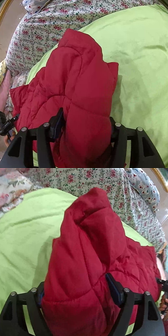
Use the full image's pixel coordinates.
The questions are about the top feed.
**Question:** Check: the point at (145, 71) nearer than 0.08 metres to camera?
[A] No
[B] Yes
**Answer:** A

**Question:** Guess how far the point at (31, 60) is from the lens.
[A] 0.268 metres
[B] 0.557 metres
**Answer:** B

**Question:** The point at (85, 155) or the point at (21, 83), which one's closer?
[A] the point at (85, 155)
[B] the point at (21, 83)
**Answer:** A

**Question:** Camera distance of the point at (21, 83)?
[A] 0.591 metres
[B] 0.390 metres
**Answer:** A

